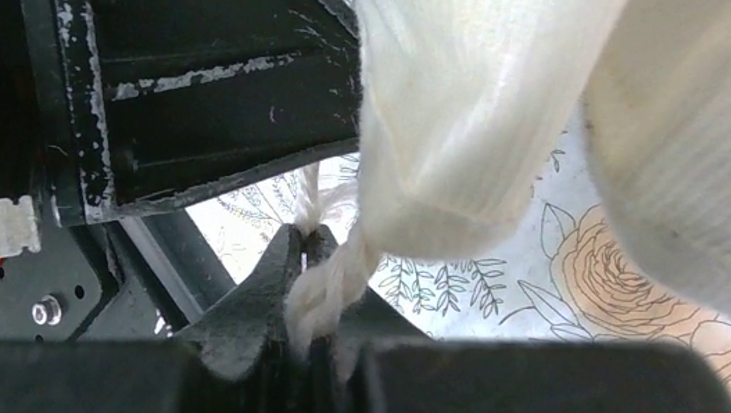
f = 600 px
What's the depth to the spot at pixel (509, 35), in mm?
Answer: 77 millimeters.
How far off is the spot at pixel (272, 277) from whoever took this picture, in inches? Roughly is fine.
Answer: 4 inches.
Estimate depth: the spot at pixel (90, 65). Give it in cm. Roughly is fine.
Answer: 9 centimeters.
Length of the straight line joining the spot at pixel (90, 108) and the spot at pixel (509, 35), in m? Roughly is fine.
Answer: 0.07 meters.
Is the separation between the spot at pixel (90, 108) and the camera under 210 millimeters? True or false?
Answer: True.
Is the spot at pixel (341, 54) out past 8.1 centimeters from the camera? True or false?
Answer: True.
